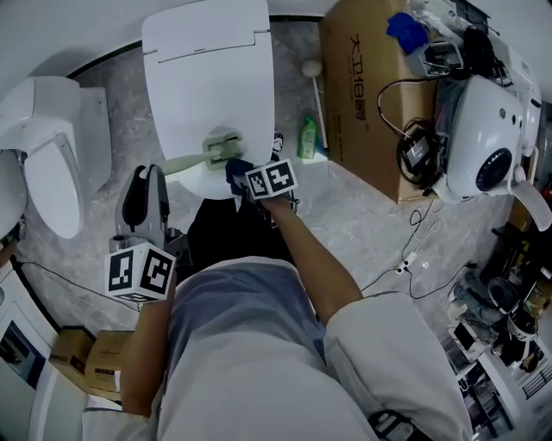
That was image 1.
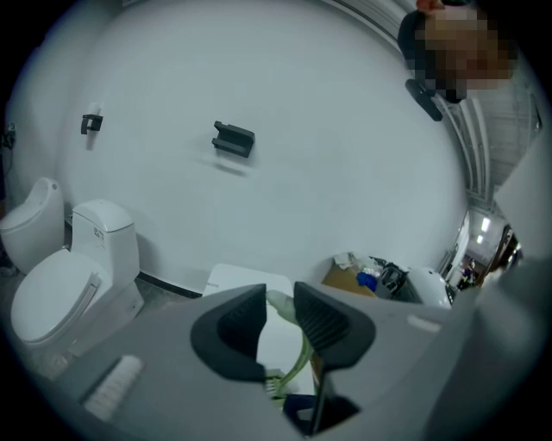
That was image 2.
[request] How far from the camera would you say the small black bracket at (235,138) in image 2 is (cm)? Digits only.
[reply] 51.0
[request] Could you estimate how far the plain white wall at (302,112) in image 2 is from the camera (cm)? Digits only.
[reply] 52.8
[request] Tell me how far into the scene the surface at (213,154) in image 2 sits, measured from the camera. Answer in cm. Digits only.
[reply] 54.4
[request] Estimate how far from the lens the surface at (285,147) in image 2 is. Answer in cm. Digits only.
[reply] 57.9
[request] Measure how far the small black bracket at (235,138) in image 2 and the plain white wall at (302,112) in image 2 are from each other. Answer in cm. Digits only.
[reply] 35.3
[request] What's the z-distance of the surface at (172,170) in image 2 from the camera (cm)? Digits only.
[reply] 53.0
